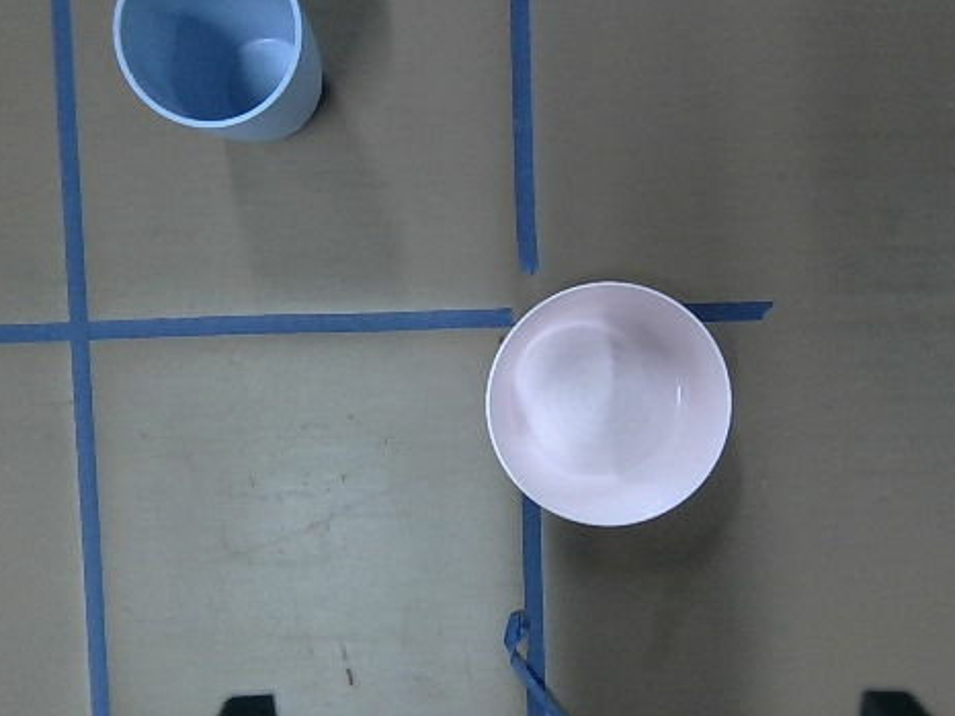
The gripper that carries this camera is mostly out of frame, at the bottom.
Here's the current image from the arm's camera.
In the left-right direction, how far is the pink bowl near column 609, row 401 from the fingers? Answer in a sentence.
The lateral shift required before the jaws line up with the pink bowl is 4.6 centimeters to the right.
In gripper-forward terms, how far away is the pink bowl from the tips? Answer in a sentence.
The along-axis distance from the fingertips to the pink bowl works out to 34.9 centimeters.
